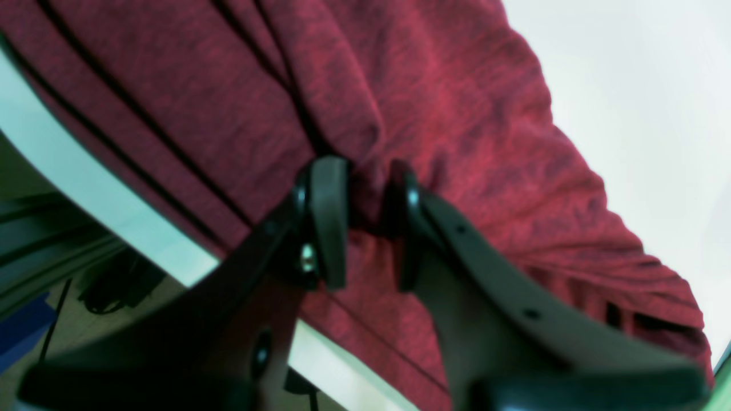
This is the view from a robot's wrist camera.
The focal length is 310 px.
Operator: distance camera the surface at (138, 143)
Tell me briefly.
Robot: Maybe 11.3 centimeters.
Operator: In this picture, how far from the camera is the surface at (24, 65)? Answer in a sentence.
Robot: That's 10.0 centimeters.
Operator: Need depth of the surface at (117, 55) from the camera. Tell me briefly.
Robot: Maybe 10.6 centimeters.
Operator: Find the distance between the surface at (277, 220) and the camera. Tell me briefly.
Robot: Looks like 8.5 centimeters.
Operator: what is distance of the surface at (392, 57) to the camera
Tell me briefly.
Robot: About 12.1 centimeters from the camera.
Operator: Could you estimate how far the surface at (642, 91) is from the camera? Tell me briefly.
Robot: Around 16.7 centimeters.
